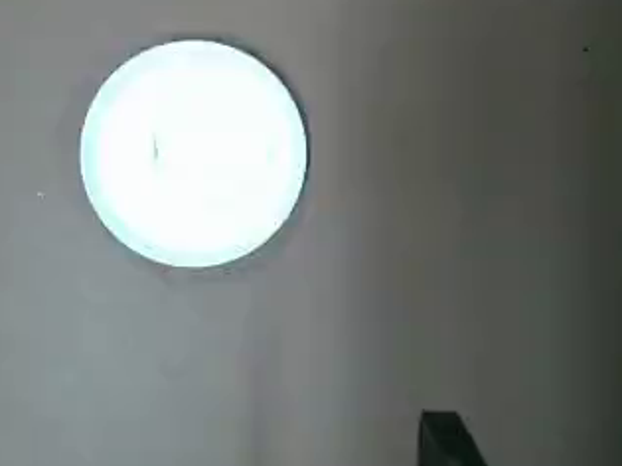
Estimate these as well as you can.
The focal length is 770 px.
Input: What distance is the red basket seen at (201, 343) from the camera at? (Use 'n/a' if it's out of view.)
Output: n/a
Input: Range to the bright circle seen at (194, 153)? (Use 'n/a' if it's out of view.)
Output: about 628 mm
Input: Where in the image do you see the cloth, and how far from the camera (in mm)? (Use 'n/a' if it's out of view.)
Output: n/a
